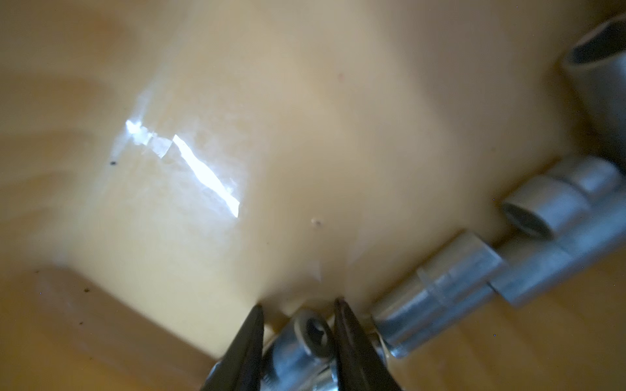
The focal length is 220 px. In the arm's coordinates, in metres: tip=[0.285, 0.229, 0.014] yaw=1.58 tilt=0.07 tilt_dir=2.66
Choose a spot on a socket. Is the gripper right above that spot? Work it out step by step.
Socket: at (306, 341)
Spot straight below the gripper: (305, 317)
Error right in the image ≈ 0.000 m
Error up in the image ≈ 0.009 m (measured in the arm's xy plane; from this camera angle, the point appears below the landing spot)
Image right, in the arm's axes = (cos(yaw), sin(yaw)) = (cos(1.58), sin(1.58)) = (-0.009, 1.000)
Image up, in the arm's axes = (-sin(yaw), cos(yaw)) = (-1.000, -0.009)
Move = error right * image right + error up * image up = 0.000 * (-0.009, 1.000) + 0.009 * (-1.000, -0.009) = (-0.009, 0.000) m
New position = tip + move = (0.285, 0.229) + (-0.009, 0.000) = (0.276, 0.229) m
Length of the move = sqrt((-0.009)^2 + 0.000^2) = 0.009 m
Lined up (within 0.02 m)? 0.009 < 0.02, so yes
